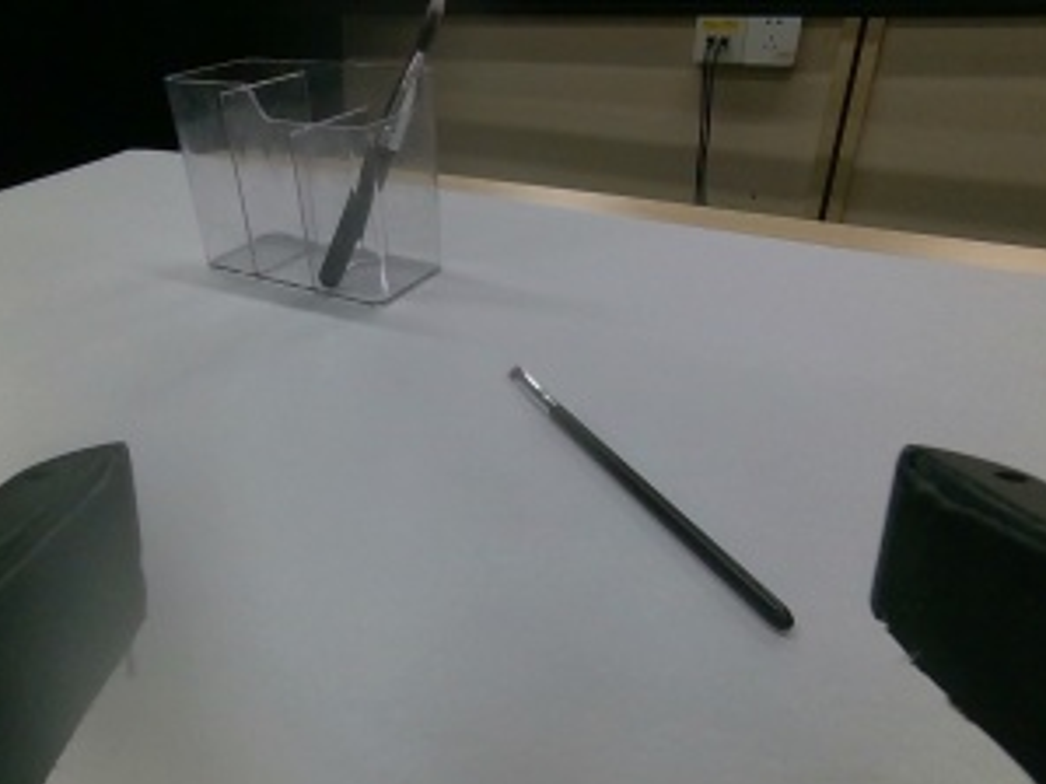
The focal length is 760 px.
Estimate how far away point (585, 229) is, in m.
0.443
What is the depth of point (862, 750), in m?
0.164
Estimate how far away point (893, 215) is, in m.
1.353
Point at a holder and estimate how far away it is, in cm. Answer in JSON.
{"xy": [285, 124], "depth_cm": 34.1}
